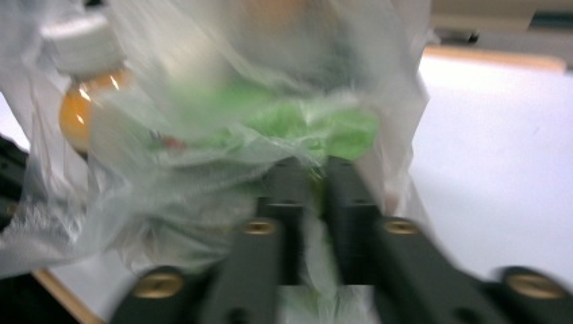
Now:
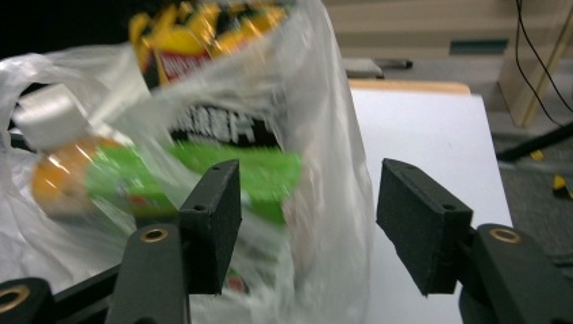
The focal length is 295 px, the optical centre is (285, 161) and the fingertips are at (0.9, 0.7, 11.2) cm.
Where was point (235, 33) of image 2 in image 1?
out of view
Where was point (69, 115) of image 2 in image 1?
[103, 38]
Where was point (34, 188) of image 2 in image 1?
[61, 119]
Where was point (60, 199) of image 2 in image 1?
[89, 136]
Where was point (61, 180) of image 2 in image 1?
[90, 114]
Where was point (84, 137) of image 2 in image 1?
[119, 68]
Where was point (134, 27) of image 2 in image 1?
out of view
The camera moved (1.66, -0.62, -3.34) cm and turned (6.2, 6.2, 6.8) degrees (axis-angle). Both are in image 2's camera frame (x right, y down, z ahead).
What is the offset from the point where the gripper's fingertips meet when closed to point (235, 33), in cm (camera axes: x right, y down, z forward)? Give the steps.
Match in image 1: out of view, so can't triangulate
Depth by eye ≈ 19.4 cm
Right of the camera = (x − centre x) × depth / focal length = (235 − 285) × 19.4 / 295 = -3.3 cm
Down from the camera = (y − centre y) × depth / focal length = (33 − 161) × 19.4 / 295 = -8.4 cm
From the fingertips = (right, down, depth) − fingertips = (-3.3, -8.4, 19.4) − (0.9, 0.7, 11.2) = (-4.2, -9.1, 8.2) cm
If I closed now, would that point be between the fingertips? no
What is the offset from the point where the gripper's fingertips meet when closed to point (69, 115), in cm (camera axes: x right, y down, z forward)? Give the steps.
Match in image 1: (103, 38)
Lens distortion: small
Without the rotation = (103, 38) rotated by (-6.2, -6.2, -6.8) degrees = (51, 91)
Parallax in y = 91 − 115 = -24 px
Pixels from centre = 91 − 161 = -70 px
Depth = (focal length × move down − pixels from centre × move ahead) / parallax = (295 × (-0.62) − (-70) × (-3.34)) / (-24) = (-182.9 − 233.8) / (-24) = -416.7 / (-24) = 17.4 cm
Right of the camera ≈ -12.9 cm
Down from the camera ≈ -2.8 cm
From the fingertips = (right, down, depth) − fingertips = (-12.9, -2.8, 17.4) − (0.9, 0.7, 11.2) = (-13.8, -3.5, 6.2) cm
If I closed now, would that point be between the fingertips? no
